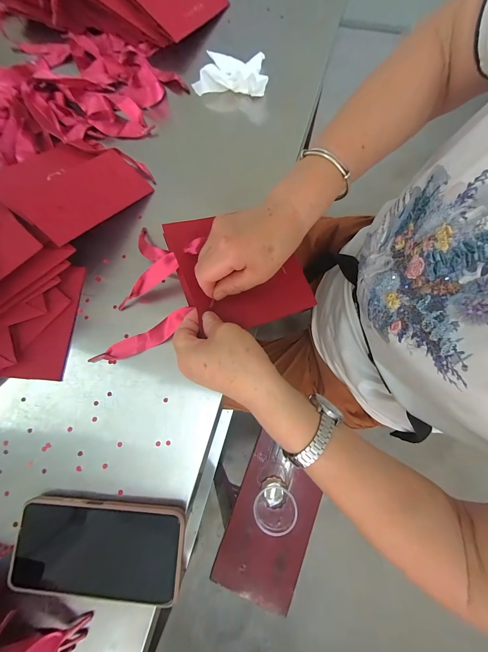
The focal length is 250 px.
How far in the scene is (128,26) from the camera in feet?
1.219

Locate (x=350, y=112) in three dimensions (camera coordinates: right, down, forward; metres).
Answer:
(0.097, -0.194, 0.226)

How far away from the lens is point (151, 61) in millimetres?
398

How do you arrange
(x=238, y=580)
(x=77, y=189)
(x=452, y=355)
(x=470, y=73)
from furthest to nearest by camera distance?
(x=238, y=580)
(x=77, y=189)
(x=470, y=73)
(x=452, y=355)

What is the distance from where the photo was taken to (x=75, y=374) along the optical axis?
0.289 metres

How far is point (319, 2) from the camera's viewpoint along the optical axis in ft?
1.303

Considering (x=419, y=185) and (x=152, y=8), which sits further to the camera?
(x=152, y=8)

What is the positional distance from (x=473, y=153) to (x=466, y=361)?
0.143 metres

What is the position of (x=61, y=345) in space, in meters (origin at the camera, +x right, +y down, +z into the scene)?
(-0.215, 0.022, 0.294)

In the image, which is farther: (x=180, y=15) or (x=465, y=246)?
(x=180, y=15)

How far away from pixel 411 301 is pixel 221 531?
1.091 meters

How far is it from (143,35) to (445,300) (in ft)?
1.820

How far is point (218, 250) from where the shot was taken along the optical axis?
0.217 meters

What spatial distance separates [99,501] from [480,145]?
1.436 feet

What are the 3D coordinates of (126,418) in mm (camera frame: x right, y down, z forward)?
(-129, 103, 275)

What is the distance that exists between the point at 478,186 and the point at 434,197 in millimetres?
35

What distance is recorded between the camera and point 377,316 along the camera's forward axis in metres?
0.260

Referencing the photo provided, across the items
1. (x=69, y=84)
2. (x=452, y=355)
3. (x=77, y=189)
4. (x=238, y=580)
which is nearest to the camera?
(x=452, y=355)

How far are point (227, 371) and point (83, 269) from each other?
0.802 feet

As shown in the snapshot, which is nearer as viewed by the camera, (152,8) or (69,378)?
(69,378)

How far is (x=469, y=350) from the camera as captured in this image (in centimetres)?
17.0

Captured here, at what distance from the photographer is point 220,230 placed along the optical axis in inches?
8.51

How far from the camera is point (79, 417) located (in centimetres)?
27.9
